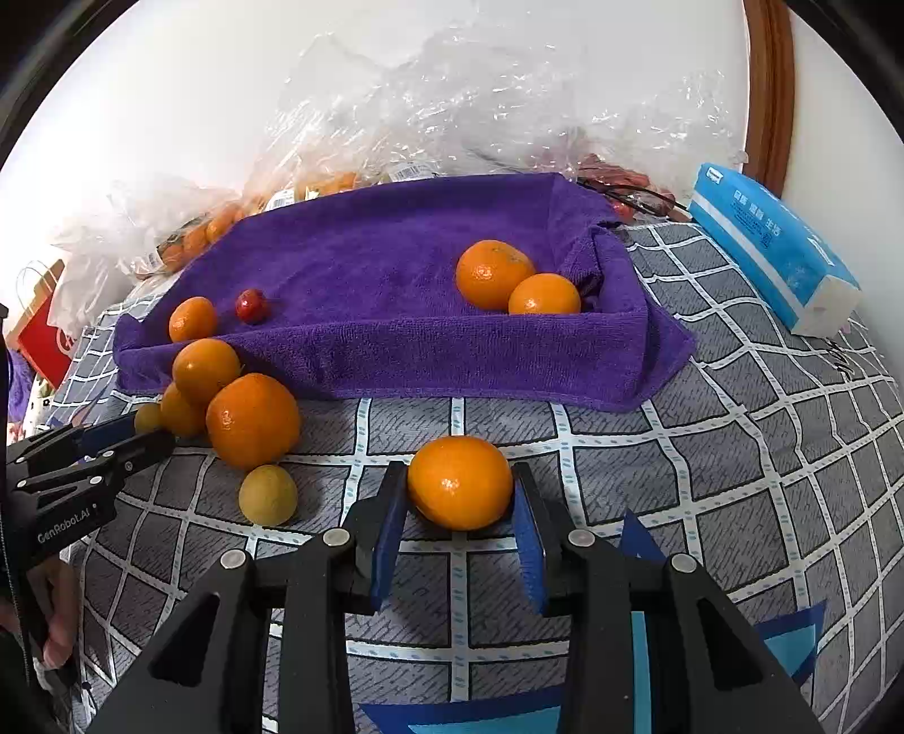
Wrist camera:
Question: If the lens is focused on the smaller orange at <544, 291>, should I tell the photographer to turn the focus nearer or farther to sharpen the large orange at <459, 477>?
A: nearer
B: farther
Answer: A

Question: Is the strip of image to the left of the small red fruit at <252, 306> wider than the strip to its right?
A: yes
B: no
Answer: B

Question: If a tool sweeps the small red fruit at <252, 306> rightward in the camera image, does the small red fruit at <252, 306> get closer to the smaller orange at <544, 291>?
A: yes
B: no
Answer: A

Question: Discarding the one that sits lower in the picture, which of the large orange at <459, 477> or the smaller orange at <544, 291> is kept?
A: the smaller orange
B: the large orange
Answer: A

